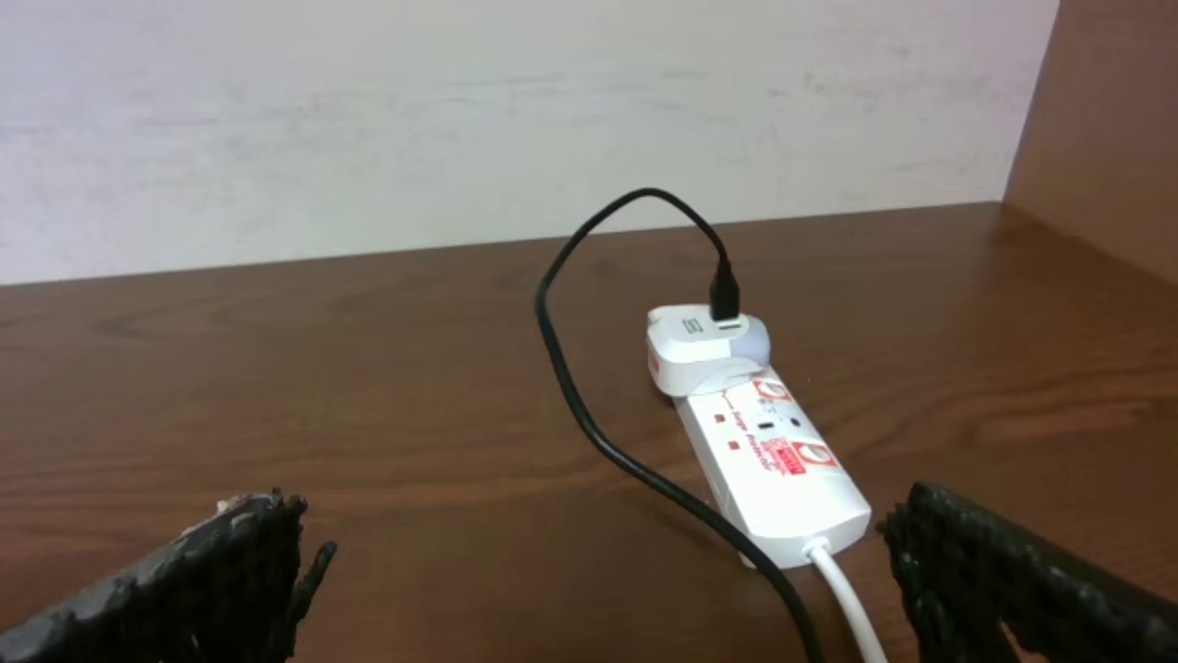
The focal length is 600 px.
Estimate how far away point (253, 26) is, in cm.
49.7
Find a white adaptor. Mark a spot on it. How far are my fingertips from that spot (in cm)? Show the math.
Where the fingertips would meet: pixel (582, 548), depth ≈ 9.5 cm
White adaptor: pixel (786, 496), depth ≈ 28.1 cm
Ahead = object depth - fingertip depth = 28.1 - 9.5 = 18.6 cm
Right of the fingertips ≈ 9.6 cm
Down from the fingertips ≈ 4.4 cm
Total distance = √(ahead² + right² + down²) = √(18.6² + 9.6² + 4.4²) = 21.4 cm
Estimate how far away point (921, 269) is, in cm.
52.8
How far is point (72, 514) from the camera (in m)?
0.324
